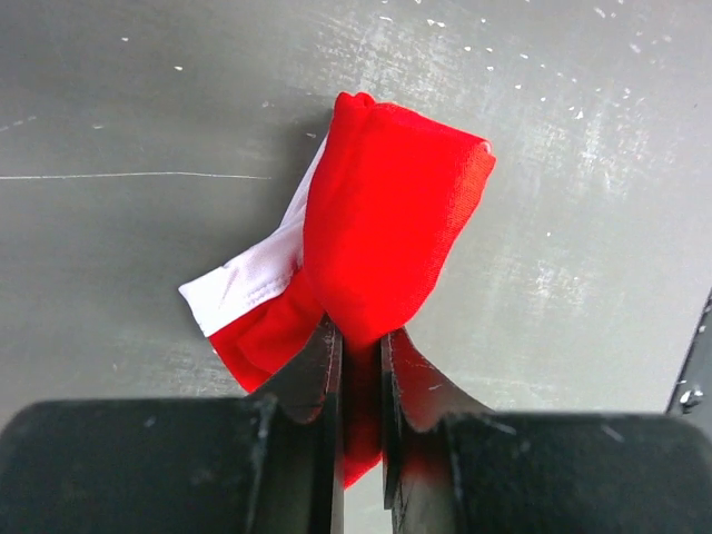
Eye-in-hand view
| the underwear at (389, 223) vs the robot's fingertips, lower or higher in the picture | higher |
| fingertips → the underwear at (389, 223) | 4.9 centimeters |
